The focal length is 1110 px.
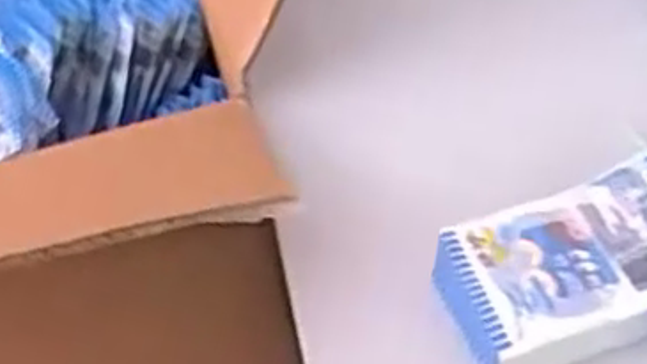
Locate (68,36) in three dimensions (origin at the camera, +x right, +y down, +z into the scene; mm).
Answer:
(-156, -89, 686)

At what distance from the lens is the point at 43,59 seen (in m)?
0.667

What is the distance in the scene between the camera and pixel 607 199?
1.591 feet

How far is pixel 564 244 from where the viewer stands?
47.5 centimetres

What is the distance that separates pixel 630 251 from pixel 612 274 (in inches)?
0.56

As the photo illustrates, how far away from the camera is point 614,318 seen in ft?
1.473

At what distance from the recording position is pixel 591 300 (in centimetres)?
45.4

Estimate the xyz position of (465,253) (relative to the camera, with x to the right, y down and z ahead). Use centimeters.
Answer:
(6.2, 3.1, 48.1)

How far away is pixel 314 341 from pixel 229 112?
0.121 metres

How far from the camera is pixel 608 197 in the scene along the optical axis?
0.485 m

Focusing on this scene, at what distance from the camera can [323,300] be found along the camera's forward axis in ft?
1.794

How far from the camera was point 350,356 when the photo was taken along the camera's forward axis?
21.28 inches

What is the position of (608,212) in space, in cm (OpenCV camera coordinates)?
(12.5, 1.3, 48.1)

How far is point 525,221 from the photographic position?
48.8cm
